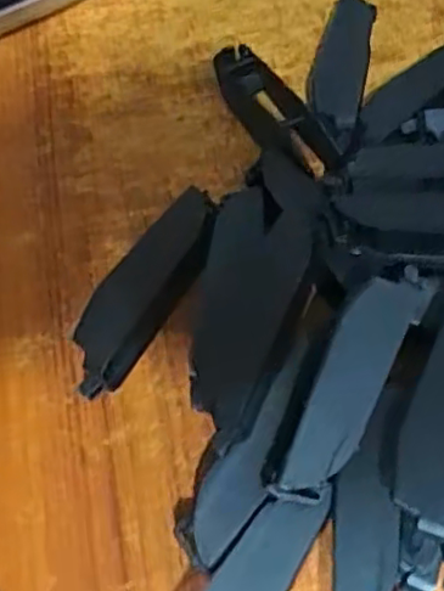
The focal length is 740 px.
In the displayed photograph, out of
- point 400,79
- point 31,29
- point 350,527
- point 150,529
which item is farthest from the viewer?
point 31,29

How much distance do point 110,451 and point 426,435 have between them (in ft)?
0.303

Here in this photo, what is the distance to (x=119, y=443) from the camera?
226 mm

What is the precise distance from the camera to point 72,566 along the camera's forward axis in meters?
0.212

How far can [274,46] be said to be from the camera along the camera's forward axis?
29.5cm

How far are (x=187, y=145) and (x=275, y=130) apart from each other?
1.36 inches

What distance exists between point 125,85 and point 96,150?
1.28 inches

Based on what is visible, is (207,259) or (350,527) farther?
(207,259)

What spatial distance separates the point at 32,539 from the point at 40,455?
0.076 ft

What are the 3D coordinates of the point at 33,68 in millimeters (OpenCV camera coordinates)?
(-75, -91, 296)

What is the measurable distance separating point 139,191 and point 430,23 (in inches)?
5.71

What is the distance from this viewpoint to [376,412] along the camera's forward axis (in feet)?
0.655

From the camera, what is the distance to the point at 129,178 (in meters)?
0.270

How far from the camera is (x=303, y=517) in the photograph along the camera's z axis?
0.197 m

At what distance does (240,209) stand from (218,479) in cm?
8.8

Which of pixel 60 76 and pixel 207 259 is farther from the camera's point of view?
pixel 60 76

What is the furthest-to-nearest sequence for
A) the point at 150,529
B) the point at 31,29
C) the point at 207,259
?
the point at 31,29, the point at 207,259, the point at 150,529

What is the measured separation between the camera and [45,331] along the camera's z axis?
24.4 cm

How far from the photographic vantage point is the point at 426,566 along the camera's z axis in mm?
189

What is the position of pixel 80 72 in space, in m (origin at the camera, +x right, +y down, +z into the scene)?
(-0.056, -0.089, 0.294)

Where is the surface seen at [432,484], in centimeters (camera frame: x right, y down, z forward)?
(5.3, 4.8, 18.7)

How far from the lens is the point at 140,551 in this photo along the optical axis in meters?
0.212

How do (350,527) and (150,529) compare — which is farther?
(150,529)
